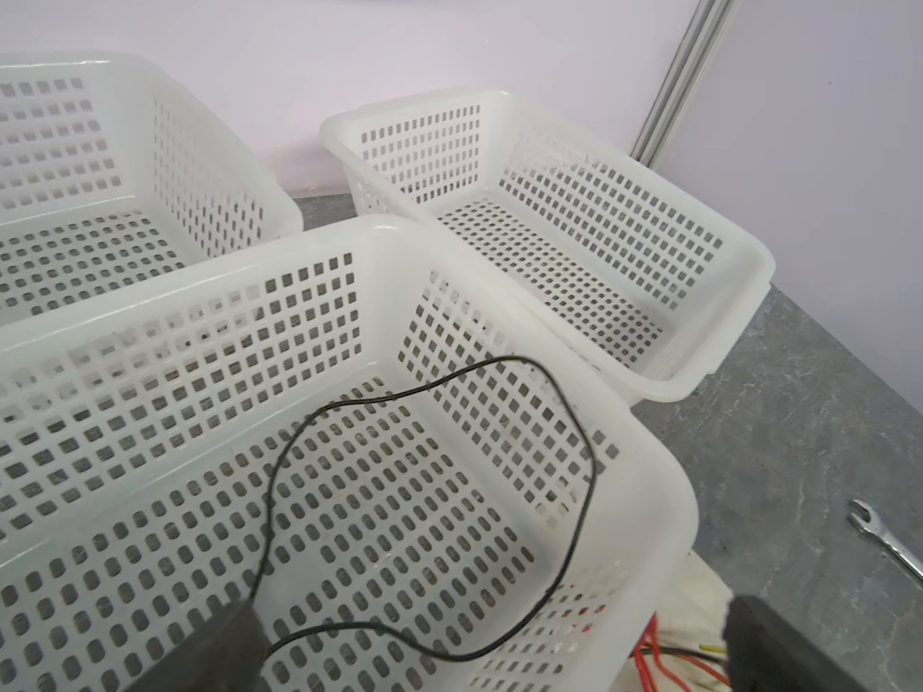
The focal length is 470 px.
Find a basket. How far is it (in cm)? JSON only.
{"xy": [644, 277], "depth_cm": 49.9}
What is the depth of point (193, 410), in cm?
28.6
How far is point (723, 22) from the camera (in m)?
0.636
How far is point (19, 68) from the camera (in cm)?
33.9
